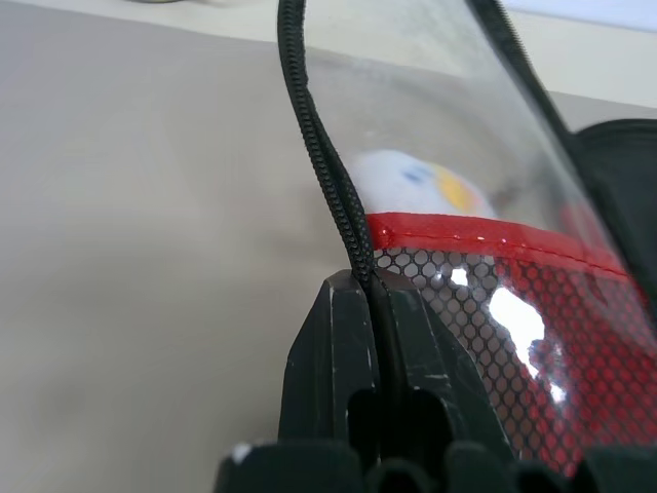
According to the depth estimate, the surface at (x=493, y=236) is 11.3 cm from the camera.
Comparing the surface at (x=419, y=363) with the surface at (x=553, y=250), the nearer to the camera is the surface at (x=419, y=363).
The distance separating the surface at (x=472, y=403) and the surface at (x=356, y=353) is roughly 1.9 cm.
